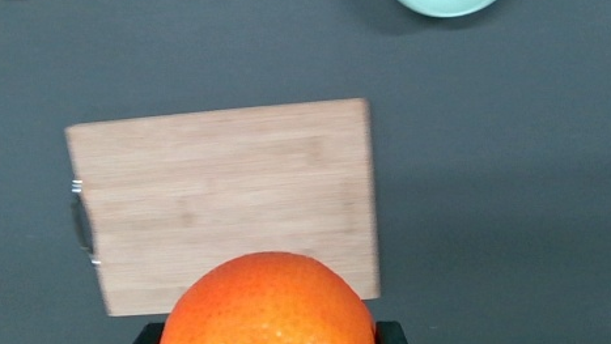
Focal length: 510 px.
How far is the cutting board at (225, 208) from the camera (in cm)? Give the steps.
Actual size ≈ 33.2 cm
Opposite edges: (87, 218), (373, 198)
Size in pixels = √((373 - 87)² + (218 - 198)²) = 287 px
Depth = focal length · actual size / size in pixels = 510 · 33.2 / 287 = 59.0 cm
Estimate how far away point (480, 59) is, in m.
0.543
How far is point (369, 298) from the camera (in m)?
0.610
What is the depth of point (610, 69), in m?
0.542
